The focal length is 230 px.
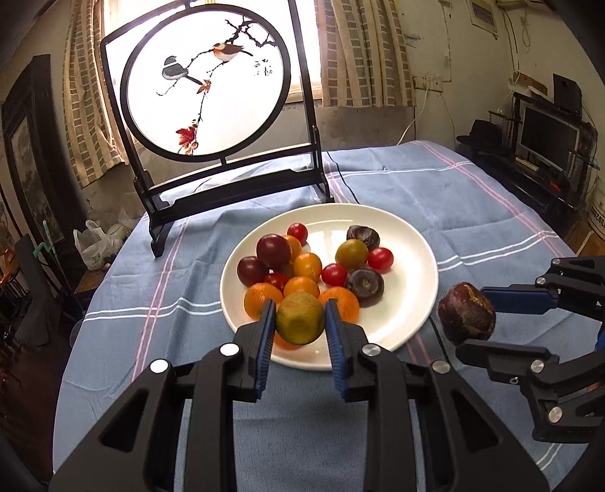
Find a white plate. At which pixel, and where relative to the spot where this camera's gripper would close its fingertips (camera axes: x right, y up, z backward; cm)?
(411,265), offset (13.8, 1.5, -13.2)

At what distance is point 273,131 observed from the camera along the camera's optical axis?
989 mm

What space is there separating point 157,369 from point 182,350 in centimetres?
19.9

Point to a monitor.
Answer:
[547, 132]

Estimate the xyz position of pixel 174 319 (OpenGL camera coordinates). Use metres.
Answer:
(-0.153, -0.087, -0.248)

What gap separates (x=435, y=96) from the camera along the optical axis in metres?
0.884

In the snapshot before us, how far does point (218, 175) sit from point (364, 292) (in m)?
0.537

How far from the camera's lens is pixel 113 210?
1.032 meters

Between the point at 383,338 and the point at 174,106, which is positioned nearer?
the point at 383,338

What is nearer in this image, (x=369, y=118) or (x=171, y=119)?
(x=171, y=119)

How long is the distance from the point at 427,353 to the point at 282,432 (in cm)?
15.7

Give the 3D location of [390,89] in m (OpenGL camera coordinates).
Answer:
(0.383, 0.669, -0.758)

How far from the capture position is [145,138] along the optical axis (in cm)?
30.7

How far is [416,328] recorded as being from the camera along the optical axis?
0.586 ft

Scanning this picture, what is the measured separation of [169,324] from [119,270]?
213mm

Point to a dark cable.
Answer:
(342, 182)

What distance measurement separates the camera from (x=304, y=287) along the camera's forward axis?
235 mm

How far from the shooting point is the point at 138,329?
253 millimetres

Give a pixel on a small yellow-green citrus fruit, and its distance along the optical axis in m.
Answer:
(299, 317), 0.109 m

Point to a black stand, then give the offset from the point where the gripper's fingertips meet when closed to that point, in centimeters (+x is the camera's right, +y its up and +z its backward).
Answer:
(206, 91), offset (-15.4, 29.7, -16.9)

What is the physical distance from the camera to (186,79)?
0.902ft

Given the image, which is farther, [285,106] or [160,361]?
[285,106]
